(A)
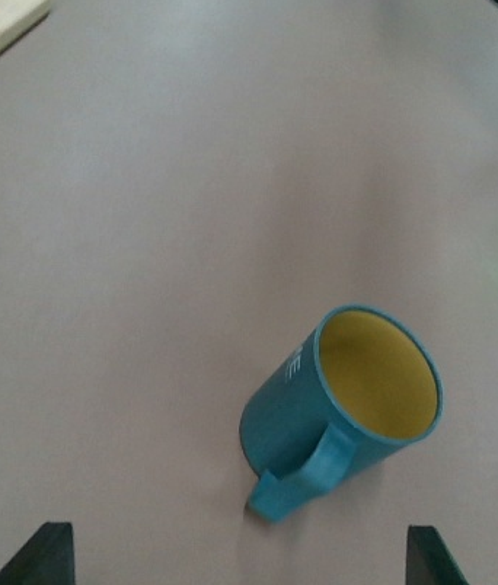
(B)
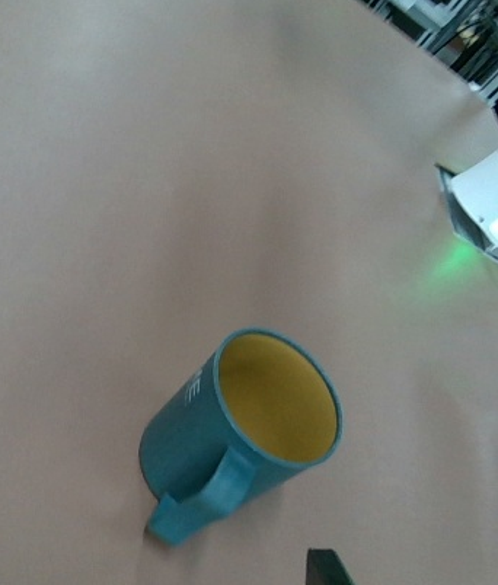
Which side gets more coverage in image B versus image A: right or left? right
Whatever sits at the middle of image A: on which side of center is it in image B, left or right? left
